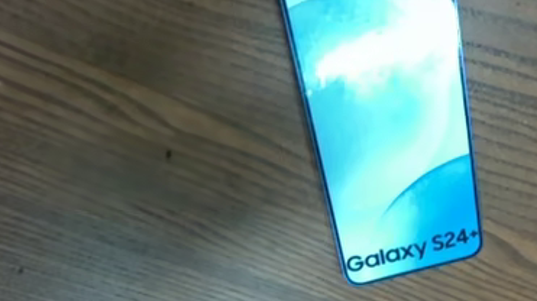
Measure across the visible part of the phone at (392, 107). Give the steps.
Actual span: about 7.5 cm
Endpoints: (307, 125), (466, 92)
Span in the image = sqrt((466 - 307)^2 + (125 - 92)^2) = 162 px
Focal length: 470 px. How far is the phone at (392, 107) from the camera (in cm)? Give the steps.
Depth = focal length * actual span / span in the image = 470 * 7.5 / 162 = 21.8 cm
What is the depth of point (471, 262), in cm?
25.9
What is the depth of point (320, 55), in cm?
20.5
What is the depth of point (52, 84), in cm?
20.4
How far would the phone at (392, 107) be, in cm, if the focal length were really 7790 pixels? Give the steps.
Depth = focal length * actual span / span in the image = 7790 * 7.5 / 162 = 360.6 cm
